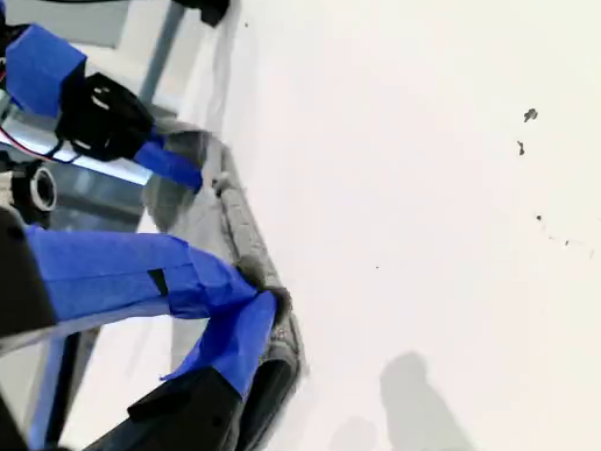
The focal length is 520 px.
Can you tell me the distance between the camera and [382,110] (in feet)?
0.659

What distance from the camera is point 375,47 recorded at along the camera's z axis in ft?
0.728

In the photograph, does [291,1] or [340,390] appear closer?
[340,390]

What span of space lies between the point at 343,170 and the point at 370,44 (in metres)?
0.057

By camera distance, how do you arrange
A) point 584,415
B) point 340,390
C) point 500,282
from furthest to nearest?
point 340,390, point 500,282, point 584,415

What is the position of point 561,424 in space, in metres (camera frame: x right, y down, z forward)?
(0.051, 0.039, 0.101)

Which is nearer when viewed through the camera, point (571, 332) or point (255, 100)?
point (571, 332)

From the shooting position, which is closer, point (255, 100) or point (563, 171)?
point (563, 171)

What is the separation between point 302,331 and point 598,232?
12.6 centimetres

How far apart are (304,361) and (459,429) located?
0.084m

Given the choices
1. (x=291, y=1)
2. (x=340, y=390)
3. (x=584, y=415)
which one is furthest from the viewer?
(x=291, y=1)

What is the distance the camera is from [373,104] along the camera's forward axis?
0.209m

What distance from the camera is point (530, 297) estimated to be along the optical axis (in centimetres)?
11.6

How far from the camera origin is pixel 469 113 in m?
0.152

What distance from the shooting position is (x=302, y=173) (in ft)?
0.851

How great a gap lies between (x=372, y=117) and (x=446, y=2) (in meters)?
0.047

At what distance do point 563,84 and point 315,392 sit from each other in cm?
12.5

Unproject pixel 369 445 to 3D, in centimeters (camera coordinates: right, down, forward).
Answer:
(2.0, 6.4, 15.2)

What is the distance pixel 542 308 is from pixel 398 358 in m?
0.050

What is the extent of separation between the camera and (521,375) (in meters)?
0.112

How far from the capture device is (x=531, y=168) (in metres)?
0.126

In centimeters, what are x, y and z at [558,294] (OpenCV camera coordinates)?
(5.4, 1.4, 11.0)

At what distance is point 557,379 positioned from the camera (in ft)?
0.344
